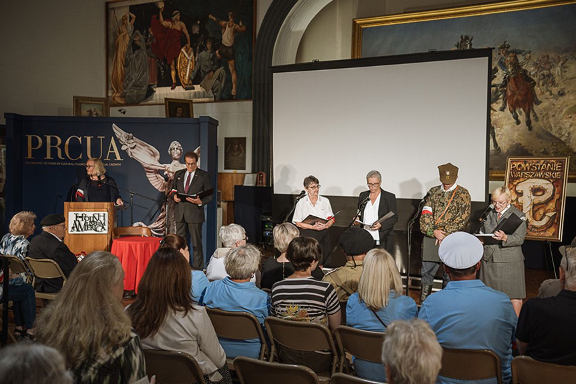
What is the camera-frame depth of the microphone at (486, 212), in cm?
495.3
